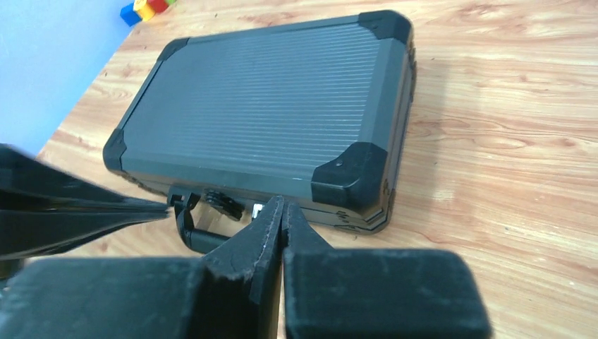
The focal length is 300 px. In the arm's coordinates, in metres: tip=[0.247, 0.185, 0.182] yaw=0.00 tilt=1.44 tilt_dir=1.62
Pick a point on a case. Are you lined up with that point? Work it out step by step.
Case: at (266, 114)
Spot straight below the gripper: (355, 274)
Error right in the image ~ -0.049 m
Error up in the image ~ 0.128 m
Image right, in the arm's axes = (cos(yaw), sin(yaw)) = (cos(0.00), sin(0.00)) = (1.000, 0.000)
Image up, in the arm's axes = (-sin(yaw), cos(yaw)) = (0.000, 1.000)
Move = error right * image right + error up * image up = -0.049 * (1.000, 0.000) + 0.128 * (0.000, 1.000) = (-0.049, 0.128) m
Target = tip + move = (0.247, 0.185) + (-0.049, 0.128) = (0.198, 0.313) m
Length of the move = sqrt((-0.049)**2 + 0.128**2) = 0.137 m
Lined up (within 0.02 m)? 0.137 >= 0.02, so no
